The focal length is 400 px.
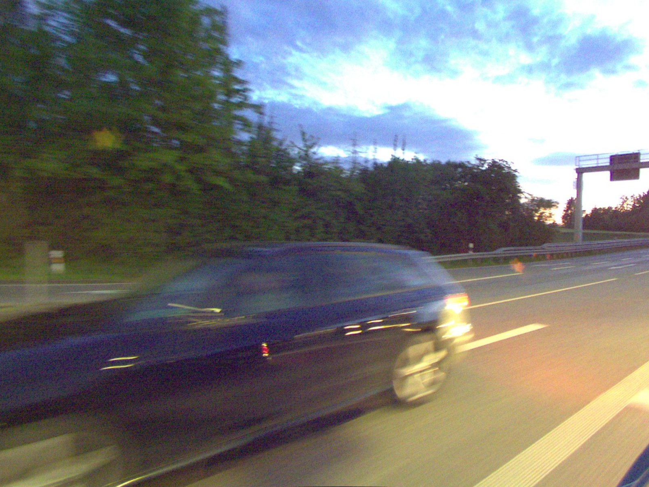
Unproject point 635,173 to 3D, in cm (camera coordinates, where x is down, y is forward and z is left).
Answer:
(-576, 3295, -2642)

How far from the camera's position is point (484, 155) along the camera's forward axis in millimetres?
31599

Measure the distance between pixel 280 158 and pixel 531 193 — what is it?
1953 cm

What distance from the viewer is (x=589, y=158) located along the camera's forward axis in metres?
34.7

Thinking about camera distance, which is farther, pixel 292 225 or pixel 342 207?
pixel 342 207

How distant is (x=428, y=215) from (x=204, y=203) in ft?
48.5

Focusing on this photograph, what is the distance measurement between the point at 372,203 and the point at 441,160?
13.6 meters

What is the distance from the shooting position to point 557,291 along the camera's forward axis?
10.7 m

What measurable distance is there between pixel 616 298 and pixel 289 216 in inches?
624

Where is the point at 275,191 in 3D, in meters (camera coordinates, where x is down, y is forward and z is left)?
(-2.68, 21.70, 2.62)

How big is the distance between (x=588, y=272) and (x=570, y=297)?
833cm

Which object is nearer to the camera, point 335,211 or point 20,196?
point 20,196

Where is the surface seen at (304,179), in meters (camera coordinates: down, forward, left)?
(-3.56, 23.18, 1.15)

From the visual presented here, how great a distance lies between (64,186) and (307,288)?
18.3 meters

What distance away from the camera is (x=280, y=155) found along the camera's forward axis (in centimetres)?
2608

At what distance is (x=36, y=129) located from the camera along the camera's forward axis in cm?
1905

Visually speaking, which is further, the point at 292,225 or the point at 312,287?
the point at 292,225

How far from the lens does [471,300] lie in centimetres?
934

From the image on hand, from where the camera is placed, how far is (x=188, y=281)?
318 cm

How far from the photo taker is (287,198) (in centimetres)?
2202

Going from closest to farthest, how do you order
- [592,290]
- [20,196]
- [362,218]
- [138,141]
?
[592,290] < [138,141] < [20,196] < [362,218]

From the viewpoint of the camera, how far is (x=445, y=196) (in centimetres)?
2795

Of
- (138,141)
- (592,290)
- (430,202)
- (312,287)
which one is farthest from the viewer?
(430,202)
